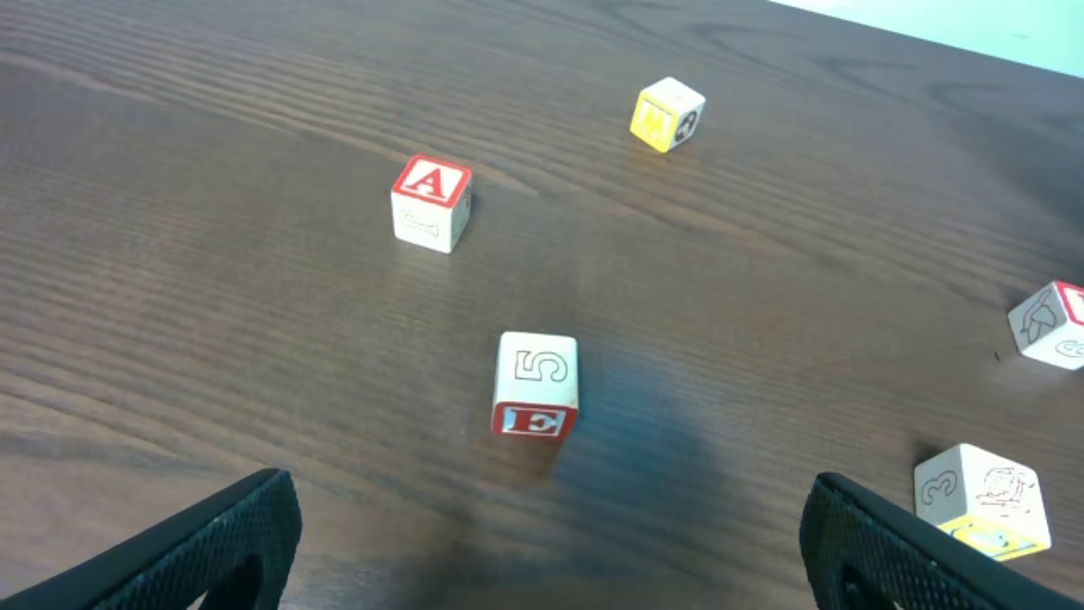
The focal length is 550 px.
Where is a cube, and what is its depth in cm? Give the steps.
Pixel: (431, 192)
Endpoints: (417, 244), (442, 162)
Apparent size = sqrt((442 - 417)^2 + (244 - 162)^2) = 86 px
Real size: about 4.1 cm
Depth = focal length * real size / apparent size = 550 * 4.1 / 86 = 26.2 cm
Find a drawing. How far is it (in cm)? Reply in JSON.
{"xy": [942, 483], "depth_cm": 21.7}
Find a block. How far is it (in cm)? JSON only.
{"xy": [976, 490], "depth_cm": 20.4}
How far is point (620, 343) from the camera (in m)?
0.256
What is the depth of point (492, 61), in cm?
38.0
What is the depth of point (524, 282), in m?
0.268
